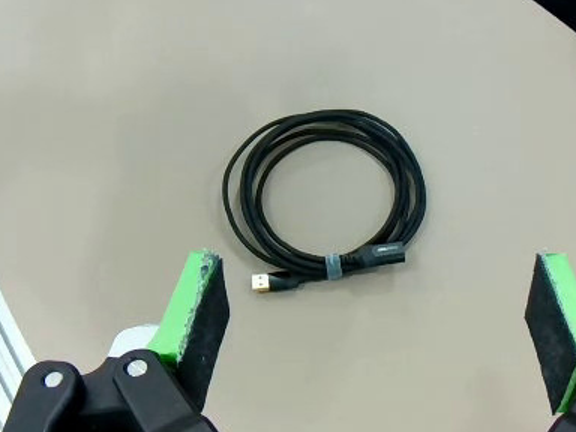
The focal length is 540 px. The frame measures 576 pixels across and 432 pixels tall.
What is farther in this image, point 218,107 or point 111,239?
point 218,107

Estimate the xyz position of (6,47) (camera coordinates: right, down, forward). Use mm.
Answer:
(-327, -184, 544)

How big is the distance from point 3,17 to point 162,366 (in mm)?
629

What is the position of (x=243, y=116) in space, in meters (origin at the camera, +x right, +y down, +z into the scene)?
(-0.040, -0.088, 0.478)

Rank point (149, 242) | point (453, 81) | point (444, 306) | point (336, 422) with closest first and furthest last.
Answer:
point (336, 422) → point (444, 306) → point (149, 242) → point (453, 81)

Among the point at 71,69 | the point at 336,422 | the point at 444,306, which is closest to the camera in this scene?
the point at 336,422

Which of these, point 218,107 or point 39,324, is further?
point 218,107

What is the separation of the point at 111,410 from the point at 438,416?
12.52 inches

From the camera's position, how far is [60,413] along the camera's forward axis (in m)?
0.089

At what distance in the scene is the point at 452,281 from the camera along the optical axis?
15.85 inches

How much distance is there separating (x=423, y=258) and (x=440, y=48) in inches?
8.62

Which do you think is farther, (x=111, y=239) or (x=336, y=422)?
(x=111, y=239)

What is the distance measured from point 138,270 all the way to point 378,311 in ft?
0.625

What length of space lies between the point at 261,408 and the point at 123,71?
342mm

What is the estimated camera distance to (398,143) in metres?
0.443

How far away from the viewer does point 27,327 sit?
41.0 centimetres

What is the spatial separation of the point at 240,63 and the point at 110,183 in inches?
6.56

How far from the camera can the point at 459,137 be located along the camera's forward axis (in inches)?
17.87

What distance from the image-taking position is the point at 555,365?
109mm

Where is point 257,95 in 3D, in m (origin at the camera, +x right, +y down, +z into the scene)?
(-0.029, -0.109, 0.486)

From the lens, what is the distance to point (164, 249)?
430mm

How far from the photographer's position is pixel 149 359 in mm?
99

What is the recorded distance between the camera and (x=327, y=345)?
0.390m
